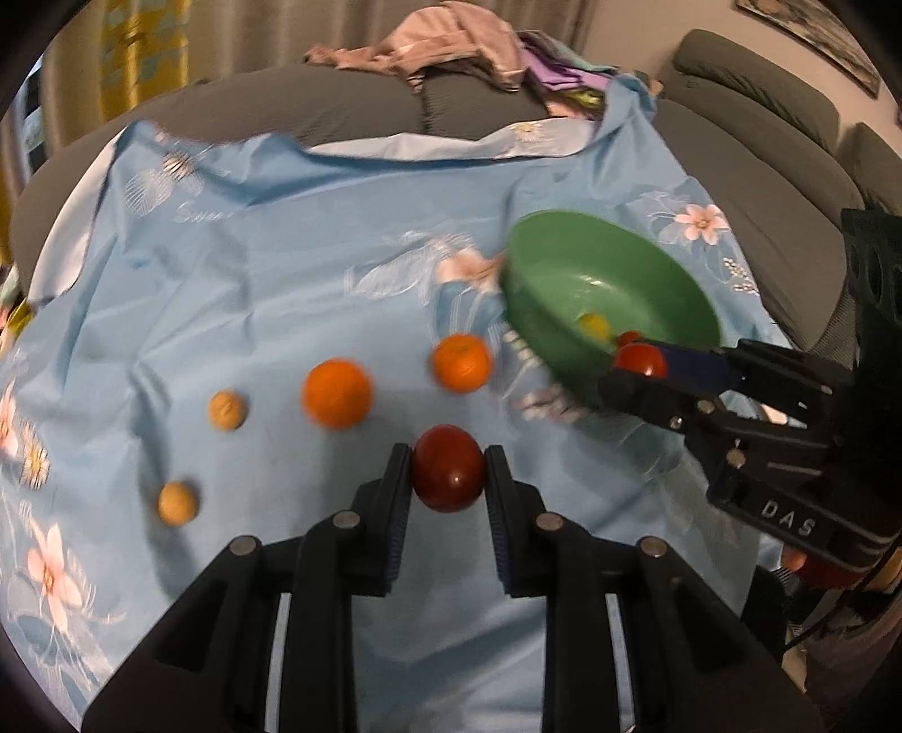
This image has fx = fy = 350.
Question: In this picture, how far from the camera is the light blue floral cloth at pixel (282,271) in cm? Answer in a sentence.
Answer: Measured from the camera, the light blue floral cloth at pixel (282,271) is 29.2 cm away.

Question: depth from camera for the grey sofa at pixel (350,96)
[cm] Answer in a sentence.
Answer: From the look of it, the grey sofa at pixel (350,96) is 39.5 cm from the camera.

Question: Not the pixel distance, the real one: how far is the grey sofa at pixel (350,96) from the light blue floral cloth at pixel (282,271) in cm? Answer in a sentence.
Answer: The Euclidean distance from the grey sofa at pixel (350,96) to the light blue floral cloth at pixel (282,271) measures 34.5 cm.

Question: Could a parallel gripper set to 4 cm close around the dark red round tomato at pixel (449,468)? Reply YES or NO.
Answer: YES

Question: What depth does the camera see the dark red round tomato at pixel (449,468) at in cm? Answer in a sentence.
Answer: From the viewpoint of this photo, the dark red round tomato at pixel (449,468) is 10.4 cm away.

